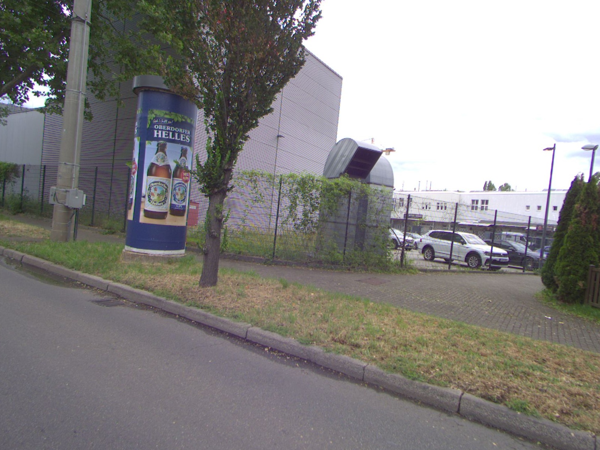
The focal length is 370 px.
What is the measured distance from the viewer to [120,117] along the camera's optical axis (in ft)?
69.7

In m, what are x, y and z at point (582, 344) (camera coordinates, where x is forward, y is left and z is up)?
(5.82, -4.71, -1.91)

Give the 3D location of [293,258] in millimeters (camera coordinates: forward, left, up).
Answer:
(11732, 181, -1032)

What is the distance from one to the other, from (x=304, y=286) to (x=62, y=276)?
502 cm

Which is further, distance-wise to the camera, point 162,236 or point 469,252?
point 469,252

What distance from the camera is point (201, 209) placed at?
1958cm

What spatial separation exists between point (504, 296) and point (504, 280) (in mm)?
4204

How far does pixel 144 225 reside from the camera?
28.9ft

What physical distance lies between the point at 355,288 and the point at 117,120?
1840 centimetres

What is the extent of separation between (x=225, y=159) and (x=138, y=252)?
3826 mm

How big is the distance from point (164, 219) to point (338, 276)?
484cm

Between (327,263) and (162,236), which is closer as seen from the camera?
(162,236)

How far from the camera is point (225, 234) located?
683 centimetres

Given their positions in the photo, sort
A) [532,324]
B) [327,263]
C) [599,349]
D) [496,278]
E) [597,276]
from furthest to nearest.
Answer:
[496,278], [327,263], [597,276], [532,324], [599,349]

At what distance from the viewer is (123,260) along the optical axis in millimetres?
8918

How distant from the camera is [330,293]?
7.27 meters

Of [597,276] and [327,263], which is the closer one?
[597,276]

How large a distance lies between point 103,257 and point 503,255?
15.1 m

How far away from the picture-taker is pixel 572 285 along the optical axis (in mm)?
9027

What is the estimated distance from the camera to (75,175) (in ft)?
36.5

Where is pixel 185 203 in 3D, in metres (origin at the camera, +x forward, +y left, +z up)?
(9.27, 2.79, 0.49)

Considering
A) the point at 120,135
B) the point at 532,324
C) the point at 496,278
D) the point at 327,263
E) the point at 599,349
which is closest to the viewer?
the point at 599,349

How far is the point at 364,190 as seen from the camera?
1195 centimetres
